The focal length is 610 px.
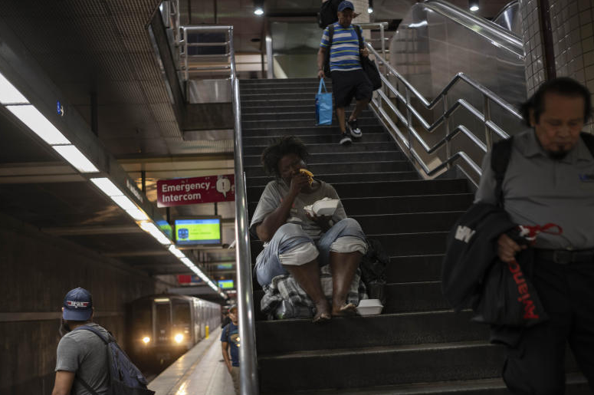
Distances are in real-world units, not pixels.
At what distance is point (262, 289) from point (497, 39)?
402 cm

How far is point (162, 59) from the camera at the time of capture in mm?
8143

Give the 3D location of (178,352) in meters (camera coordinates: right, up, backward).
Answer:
(-4.34, -5.66, -22.38)

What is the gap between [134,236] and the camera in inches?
567

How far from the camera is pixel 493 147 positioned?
2.27m

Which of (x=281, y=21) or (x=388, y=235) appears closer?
(x=388, y=235)

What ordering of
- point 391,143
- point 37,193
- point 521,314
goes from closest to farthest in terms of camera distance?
point 521,314, point 391,143, point 37,193

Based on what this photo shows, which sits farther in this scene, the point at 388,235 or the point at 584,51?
the point at 388,235

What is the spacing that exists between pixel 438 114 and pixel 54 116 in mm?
5690

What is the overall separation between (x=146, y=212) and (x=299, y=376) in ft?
26.0

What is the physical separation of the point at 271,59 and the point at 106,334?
15.4 meters

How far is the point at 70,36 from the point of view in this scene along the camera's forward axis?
6957mm

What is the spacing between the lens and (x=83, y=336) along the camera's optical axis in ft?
12.9

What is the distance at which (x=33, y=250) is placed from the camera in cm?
1208

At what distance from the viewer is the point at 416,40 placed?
32.6 feet

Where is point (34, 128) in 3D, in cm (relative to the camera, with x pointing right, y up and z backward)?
(-241, 64, -569)

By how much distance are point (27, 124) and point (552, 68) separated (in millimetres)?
4382

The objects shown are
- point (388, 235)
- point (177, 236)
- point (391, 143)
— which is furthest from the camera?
point (177, 236)

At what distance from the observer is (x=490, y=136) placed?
5.11m

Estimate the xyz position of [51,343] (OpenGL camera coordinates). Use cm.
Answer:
(-538, -321, -1347)

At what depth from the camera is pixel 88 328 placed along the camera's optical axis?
4.02 metres

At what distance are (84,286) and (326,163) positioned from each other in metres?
11.0

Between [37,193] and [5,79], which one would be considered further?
[37,193]
